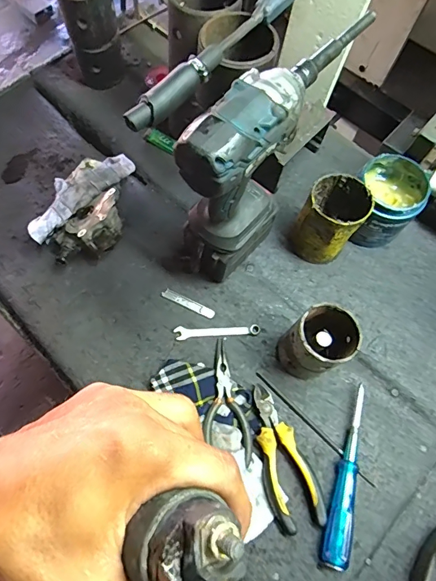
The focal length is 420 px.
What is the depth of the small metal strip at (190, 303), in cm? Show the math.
Edges: (161, 292), (214, 316)
True size parallel to the image plane ≈ 8.0 cm
Apparent size = sqrt((214 - 161)^2 + (316 - 292)^2) = 58 px
Distance = focal length * true size / apparent size = 420 * 8.0 / 58 = 57.9 cm
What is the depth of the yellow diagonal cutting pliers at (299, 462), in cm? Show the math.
Edges: (255, 384), (294, 534)
True size parallel to the image plane ≈ 17.9 cm
Apparent size = sqrt((294 - 255)^2 + (534 - 384)^2) = 155 px
Distance = focal length * true size / apparent size = 420 * 17.9 / 155 = 48.5 cm
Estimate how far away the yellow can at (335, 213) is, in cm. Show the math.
Edges: (358, 179), (296, 255)
True size parallel to the image plane ≈ 13.2 cm
Apparent size = sqrt((358 - 296)^2 + (255 - 179)^2) = 98 px
Distance = focal length * true size / apparent size = 420 * 13.2 / 98 = 56.6 cm
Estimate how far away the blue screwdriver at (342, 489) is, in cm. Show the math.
Edges: (362, 384), (331, 569)
True size parallel to the image plane ≈ 21.2 cm
Apparent size = sqrt((362 - 331)^2 + (569 - 384)^2) = 188 px
Distance = focal length * true size / apparent size = 420 * 21.2 / 188 = 47.4 cm
